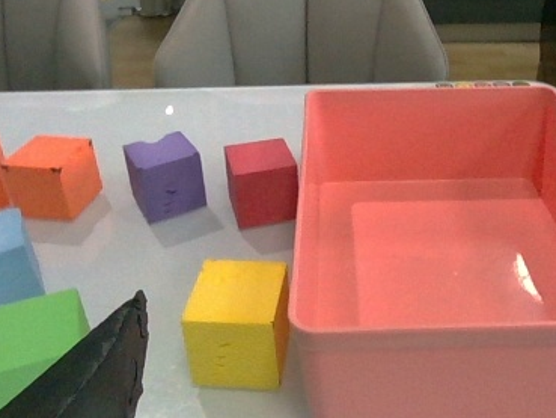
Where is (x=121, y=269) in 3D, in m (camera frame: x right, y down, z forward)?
(-0.136, 0.052, 0.542)

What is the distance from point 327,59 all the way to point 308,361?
816 millimetres

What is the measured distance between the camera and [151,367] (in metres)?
0.444

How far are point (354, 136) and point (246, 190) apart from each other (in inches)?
5.25

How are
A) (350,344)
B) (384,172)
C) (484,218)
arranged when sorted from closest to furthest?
1. (350,344)
2. (484,218)
3. (384,172)

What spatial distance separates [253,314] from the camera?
15.30 inches

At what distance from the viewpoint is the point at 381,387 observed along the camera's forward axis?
1.131ft

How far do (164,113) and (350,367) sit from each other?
558 millimetres

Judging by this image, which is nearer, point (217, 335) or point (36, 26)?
point (217, 335)

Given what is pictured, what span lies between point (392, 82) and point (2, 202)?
0.652 meters

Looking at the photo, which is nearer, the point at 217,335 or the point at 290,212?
the point at 217,335

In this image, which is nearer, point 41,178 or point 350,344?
point 350,344

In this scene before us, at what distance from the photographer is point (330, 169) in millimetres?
632

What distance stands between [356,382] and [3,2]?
102.1 centimetres

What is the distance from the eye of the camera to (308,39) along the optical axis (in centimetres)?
106.5

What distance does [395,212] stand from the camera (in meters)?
0.585

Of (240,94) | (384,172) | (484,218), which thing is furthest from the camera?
(240,94)

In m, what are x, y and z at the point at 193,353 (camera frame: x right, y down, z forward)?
(-0.055, 0.095, 0.408)

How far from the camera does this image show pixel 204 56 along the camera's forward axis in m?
1.018

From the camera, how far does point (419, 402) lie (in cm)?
35.3

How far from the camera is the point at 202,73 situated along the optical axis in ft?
3.349

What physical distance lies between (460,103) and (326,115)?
0.135 meters

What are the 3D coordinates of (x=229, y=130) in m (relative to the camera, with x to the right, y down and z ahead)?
(-0.060, -0.099, 0.756)
